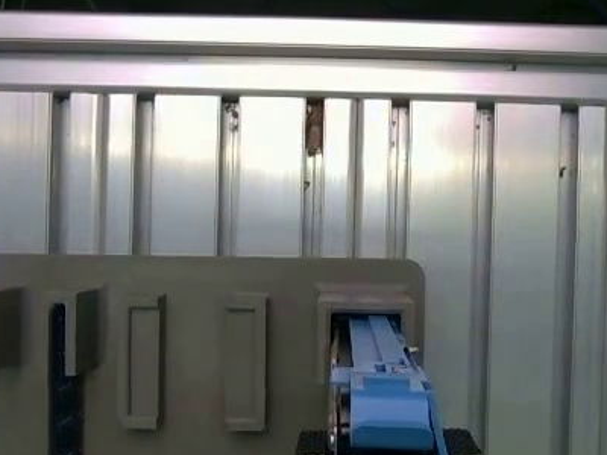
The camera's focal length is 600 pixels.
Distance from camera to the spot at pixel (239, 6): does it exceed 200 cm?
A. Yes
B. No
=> B
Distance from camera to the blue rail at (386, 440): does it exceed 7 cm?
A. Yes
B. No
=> A
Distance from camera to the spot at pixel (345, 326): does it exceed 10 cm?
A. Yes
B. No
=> A
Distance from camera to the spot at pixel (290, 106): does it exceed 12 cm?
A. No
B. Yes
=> B
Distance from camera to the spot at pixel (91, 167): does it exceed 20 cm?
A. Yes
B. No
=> A
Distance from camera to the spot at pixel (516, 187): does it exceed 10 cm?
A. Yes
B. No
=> A
